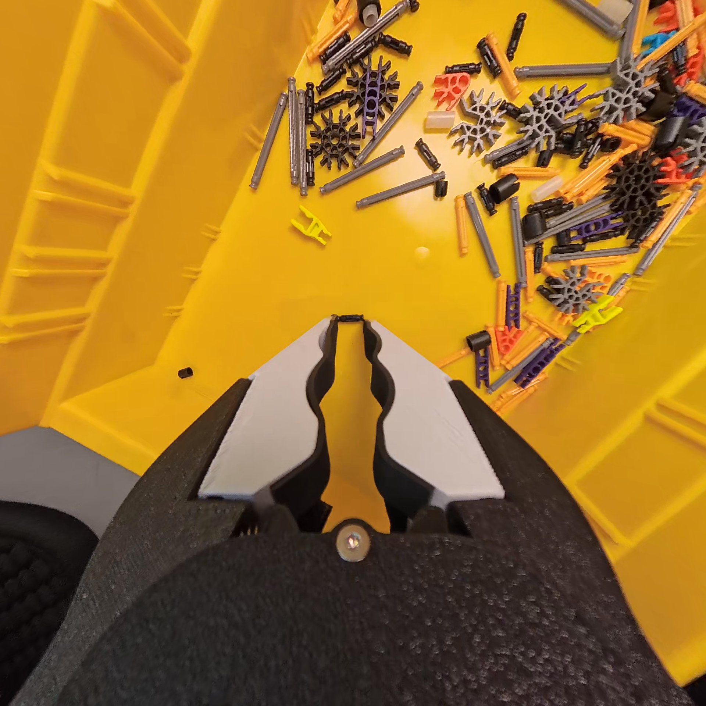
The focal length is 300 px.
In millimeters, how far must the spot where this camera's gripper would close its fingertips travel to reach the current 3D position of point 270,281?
48

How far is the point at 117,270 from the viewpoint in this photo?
110 mm

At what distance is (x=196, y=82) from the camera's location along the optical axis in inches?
3.70

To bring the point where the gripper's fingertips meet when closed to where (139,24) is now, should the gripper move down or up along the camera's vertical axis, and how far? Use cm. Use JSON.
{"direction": "up", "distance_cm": 6.7}

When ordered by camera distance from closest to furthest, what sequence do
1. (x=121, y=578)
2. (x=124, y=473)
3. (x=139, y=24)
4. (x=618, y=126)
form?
(x=121, y=578) → (x=139, y=24) → (x=618, y=126) → (x=124, y=473)

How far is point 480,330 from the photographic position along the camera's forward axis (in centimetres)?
15.3

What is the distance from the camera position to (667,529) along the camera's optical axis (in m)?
0.090

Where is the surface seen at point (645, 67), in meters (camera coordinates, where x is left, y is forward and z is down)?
(-0.114, 0.115, -0.111)

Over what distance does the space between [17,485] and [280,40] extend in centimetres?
30.3

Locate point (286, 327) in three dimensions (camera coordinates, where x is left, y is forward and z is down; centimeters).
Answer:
(3.6, 15.9, -1.4)

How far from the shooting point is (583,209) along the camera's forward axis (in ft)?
0.435

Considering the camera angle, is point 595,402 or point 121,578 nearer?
point 121,578

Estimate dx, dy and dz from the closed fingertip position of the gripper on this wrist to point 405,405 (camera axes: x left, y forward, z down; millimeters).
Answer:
(-15, -66, 30)

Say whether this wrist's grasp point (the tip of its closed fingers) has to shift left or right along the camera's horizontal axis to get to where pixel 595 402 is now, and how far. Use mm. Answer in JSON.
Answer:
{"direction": "right", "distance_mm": 104}

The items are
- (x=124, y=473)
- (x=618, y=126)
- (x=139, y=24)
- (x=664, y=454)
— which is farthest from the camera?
(x=124, y=473)

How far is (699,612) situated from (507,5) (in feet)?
0.695

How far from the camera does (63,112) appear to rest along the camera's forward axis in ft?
0.236

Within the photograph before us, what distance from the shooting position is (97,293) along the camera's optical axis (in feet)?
0.361

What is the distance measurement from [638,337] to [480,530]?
0.127 meters

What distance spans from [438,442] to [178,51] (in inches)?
5.16

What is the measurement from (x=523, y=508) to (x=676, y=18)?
0.193m

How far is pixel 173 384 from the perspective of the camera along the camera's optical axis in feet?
0.547

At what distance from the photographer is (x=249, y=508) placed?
62 millimetres

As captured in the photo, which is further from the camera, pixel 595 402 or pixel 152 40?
pixel 595 402

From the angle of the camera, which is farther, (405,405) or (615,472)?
(615,472)

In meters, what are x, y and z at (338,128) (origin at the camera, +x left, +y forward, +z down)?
(0.006, 0.130, -0.098)

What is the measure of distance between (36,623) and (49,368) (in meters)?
0.234
